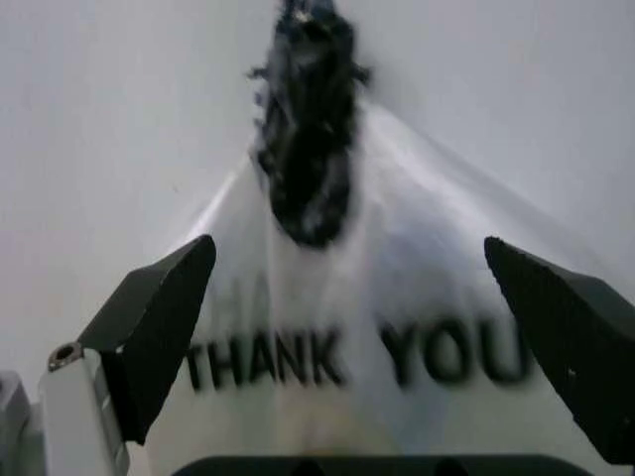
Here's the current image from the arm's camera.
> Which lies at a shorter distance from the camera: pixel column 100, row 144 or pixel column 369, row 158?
Pixel column 369, row 158.
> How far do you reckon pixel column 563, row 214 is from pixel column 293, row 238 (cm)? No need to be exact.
Approximately 17 cm.
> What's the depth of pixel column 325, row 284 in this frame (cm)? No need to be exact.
Approximately 22 cm.
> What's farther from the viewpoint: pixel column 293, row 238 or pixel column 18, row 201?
Pixel column 18, row 201.
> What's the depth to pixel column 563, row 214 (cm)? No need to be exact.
Approximately 20 cm.
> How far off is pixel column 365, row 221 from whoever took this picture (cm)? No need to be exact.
Approximately 20 cm.
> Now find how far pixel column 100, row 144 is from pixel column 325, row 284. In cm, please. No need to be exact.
Approximately 24 cm.
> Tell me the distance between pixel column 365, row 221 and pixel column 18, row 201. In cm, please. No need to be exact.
Approximately 36 cm.
